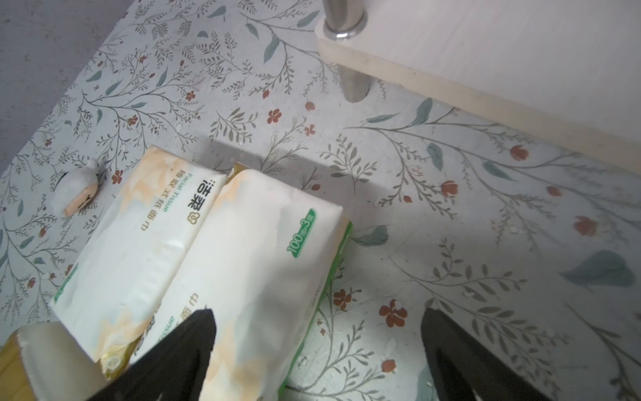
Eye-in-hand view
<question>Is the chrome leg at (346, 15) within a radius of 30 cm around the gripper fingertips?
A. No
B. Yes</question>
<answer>B. Yes</answer>
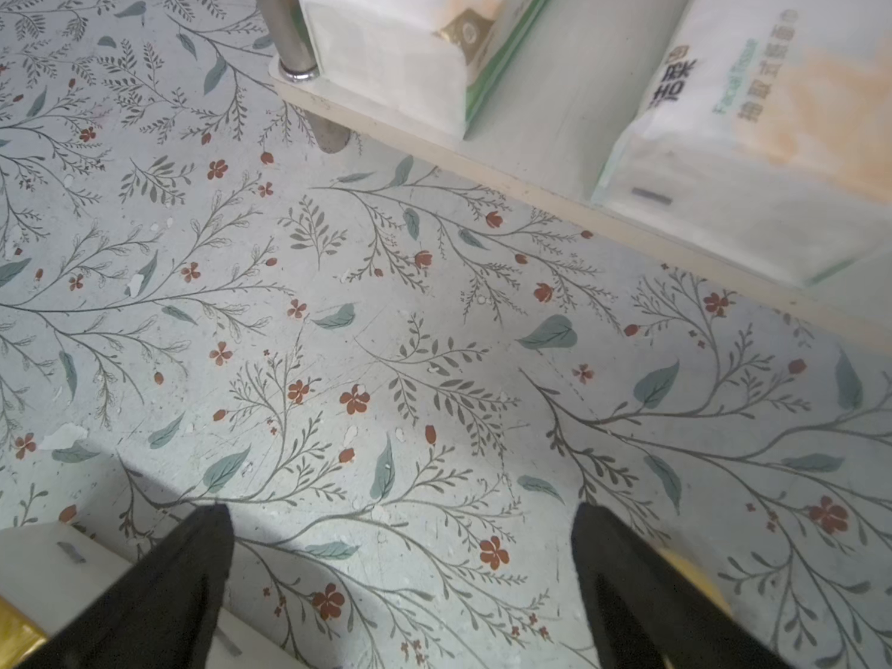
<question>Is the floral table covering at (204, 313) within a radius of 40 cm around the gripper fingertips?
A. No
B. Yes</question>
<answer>B. Yes</answer>
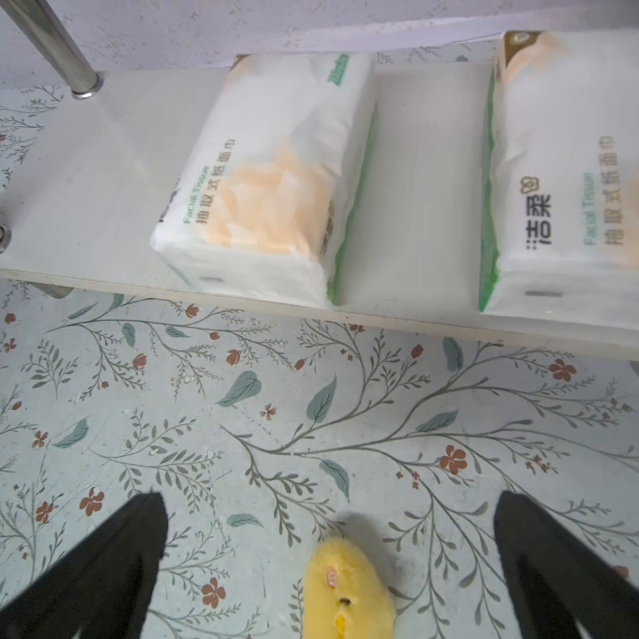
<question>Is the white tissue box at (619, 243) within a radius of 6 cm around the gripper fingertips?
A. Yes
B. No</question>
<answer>B. No</answer>
